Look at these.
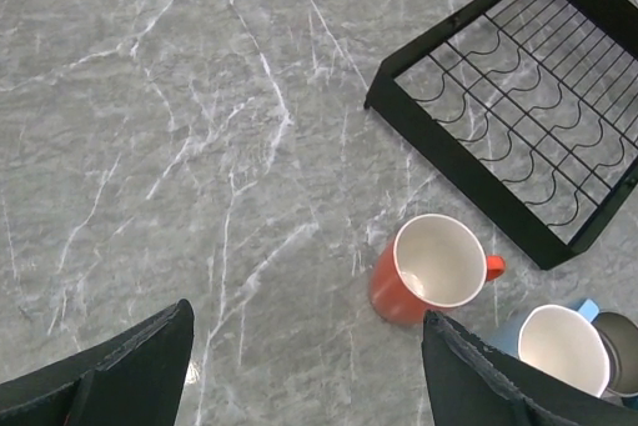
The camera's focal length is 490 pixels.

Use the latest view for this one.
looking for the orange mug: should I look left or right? Right.
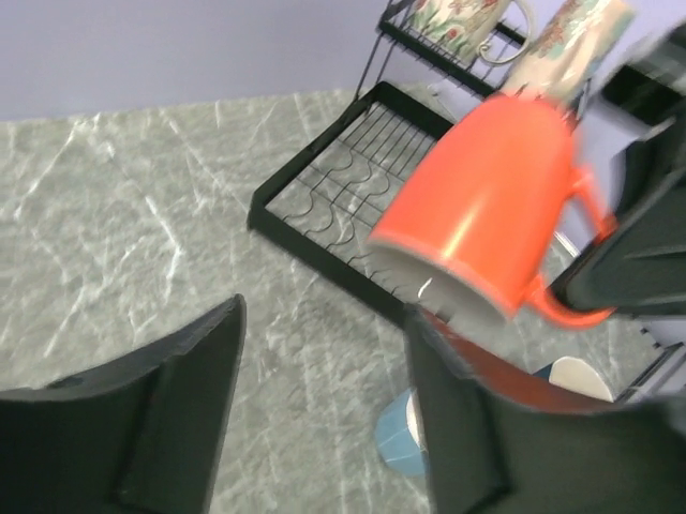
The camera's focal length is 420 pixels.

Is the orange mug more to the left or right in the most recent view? Right.
